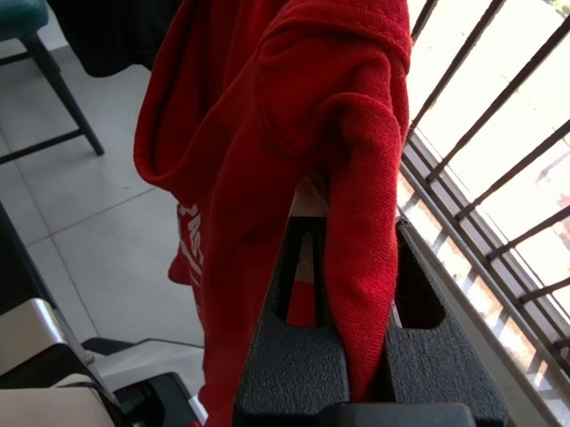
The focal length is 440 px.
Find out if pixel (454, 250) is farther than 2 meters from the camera no
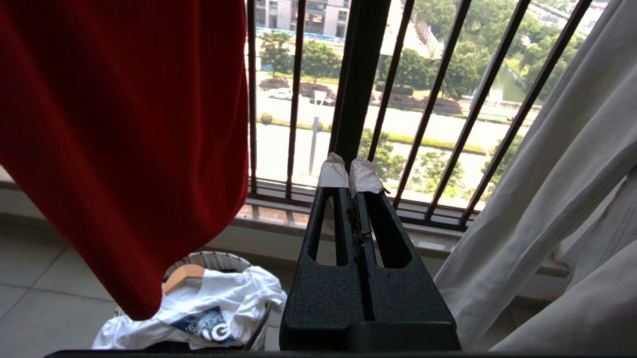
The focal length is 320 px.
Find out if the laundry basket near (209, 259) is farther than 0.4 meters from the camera yes
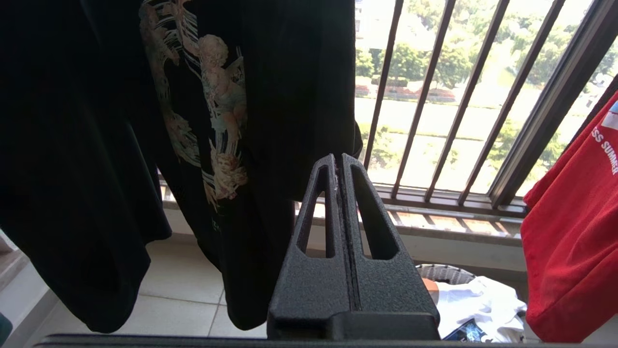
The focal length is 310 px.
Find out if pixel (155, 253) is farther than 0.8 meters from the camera yes
